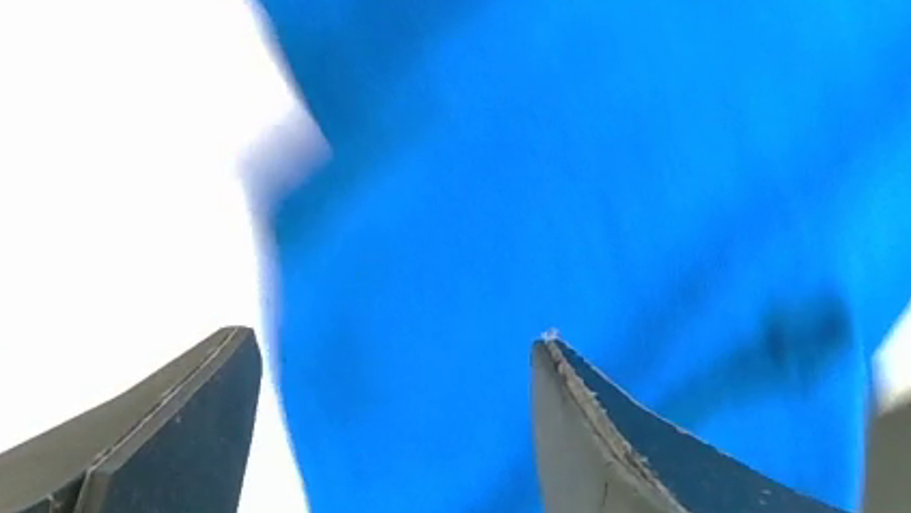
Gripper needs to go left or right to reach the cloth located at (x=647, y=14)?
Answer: right
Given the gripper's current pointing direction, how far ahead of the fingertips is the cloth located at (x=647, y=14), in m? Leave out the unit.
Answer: 0.127
